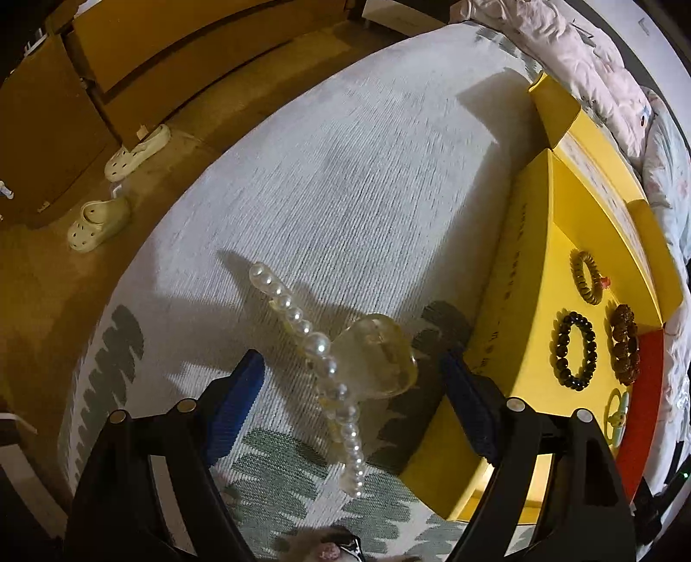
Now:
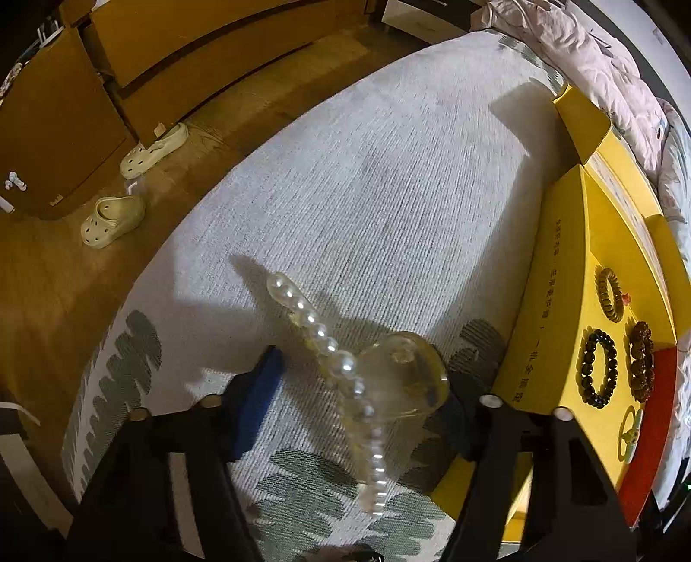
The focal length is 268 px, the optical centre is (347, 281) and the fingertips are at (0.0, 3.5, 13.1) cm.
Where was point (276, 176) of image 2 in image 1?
[245, 173]
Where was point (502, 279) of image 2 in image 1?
[464, 262]
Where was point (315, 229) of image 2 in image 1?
[278, 220]
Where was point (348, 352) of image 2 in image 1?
[321, 333]
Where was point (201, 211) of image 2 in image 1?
[178, 209]
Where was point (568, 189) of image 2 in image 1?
[534, 173]
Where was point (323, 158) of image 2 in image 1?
[289, 154]
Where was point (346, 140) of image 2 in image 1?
[311, 136]
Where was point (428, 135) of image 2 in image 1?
[391, 127]
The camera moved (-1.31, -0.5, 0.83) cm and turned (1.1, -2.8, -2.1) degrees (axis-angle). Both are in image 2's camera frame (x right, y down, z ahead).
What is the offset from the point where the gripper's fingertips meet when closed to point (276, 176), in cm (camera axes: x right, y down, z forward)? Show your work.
Match in image 1: (245, 173)
Lens distortion: too large to triangulate
Depth ≈ 15.1 cm
Right of the camera ≈ -4.3 cm
Down from the camera ≈ -6.4 cm
From the fingertips = (right, down, depth) - fingertips = (-4.3, -6.4, 15.1) - (0.0, 3.5, 13.1) = (-4.3, -9.9, 2.0) cm
Would the fingertips close on that exact spot? no
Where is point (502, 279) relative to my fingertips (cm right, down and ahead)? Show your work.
Match in image 1: (464, 262)
Lens distortion: too large to triangulate
Depth ≈ 13.9 cm
Right of the camera ≈ 9.2 cm
Down from the camera ≈ -0.2 cm
From the fingertips = (right, down, depth) - fingertips = (9.2, -0.2, 13.9) - (0.0, 3.5, 13.1) = (9.2, -3.7, 0.8) cm
Would the fingertips close on that exact spot? no
